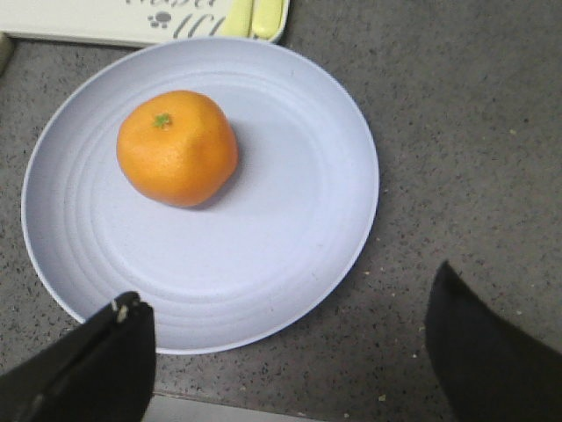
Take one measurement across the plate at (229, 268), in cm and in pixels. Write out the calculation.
True size ≈ 22.4 cm
Opposite edges: (22, 196), (378, 196)
Apparent size = 378 - 22 = 356 px
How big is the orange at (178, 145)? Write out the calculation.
True size ≈ 7.1 cm
Opposite edges: (136, 189), (218, 106)
Apparent size = sqrt((218 - 136)^2 + (189 - 106)^2) = 117 px
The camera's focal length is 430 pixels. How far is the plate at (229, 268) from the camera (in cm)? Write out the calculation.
Distance from the camera = focal length * true size / apparent size = 430 * 22.4 / 356 = 27.1 cm
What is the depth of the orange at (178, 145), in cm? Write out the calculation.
Distance from the camera = focal length * true size / apparent size = 430 * 7.1 / 117 = 26.1 cm
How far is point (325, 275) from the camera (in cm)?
25.8
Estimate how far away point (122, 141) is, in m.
0.260
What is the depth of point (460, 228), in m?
0.286
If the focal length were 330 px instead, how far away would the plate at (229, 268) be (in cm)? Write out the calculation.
Distance from the camera = focal length * true size / apparent size = 330 * 22.4 / 356 = 20.8 cm
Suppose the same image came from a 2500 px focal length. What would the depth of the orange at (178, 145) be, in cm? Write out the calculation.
Distance from the camera = focal length * true size / apparent size = 2500 * 7.1 / 117 = 151.7 cm
